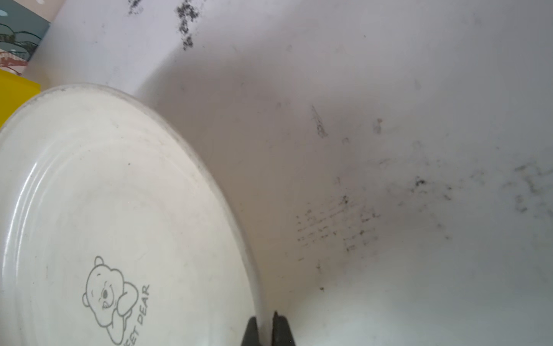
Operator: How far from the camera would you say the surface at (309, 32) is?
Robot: 16.7 cm
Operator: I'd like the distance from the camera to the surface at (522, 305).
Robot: 10.4 cm
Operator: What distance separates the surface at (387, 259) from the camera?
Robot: 12.9 cm
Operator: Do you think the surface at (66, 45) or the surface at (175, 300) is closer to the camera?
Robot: The surface at (175, 300)
